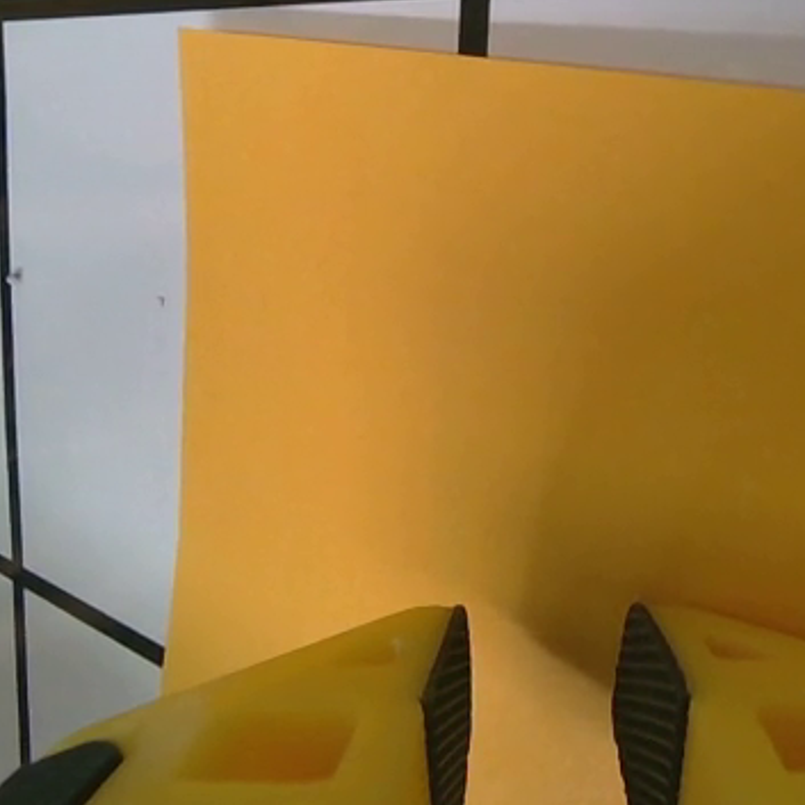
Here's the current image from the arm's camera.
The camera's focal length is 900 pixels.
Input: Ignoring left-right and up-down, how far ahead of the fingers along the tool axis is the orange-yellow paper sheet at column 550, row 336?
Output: ~0.016 meters
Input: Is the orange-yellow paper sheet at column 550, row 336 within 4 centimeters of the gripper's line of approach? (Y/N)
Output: Y
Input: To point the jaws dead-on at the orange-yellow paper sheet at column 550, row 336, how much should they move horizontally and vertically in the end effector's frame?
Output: left by 0.001 meters, then up by 0.028 meters
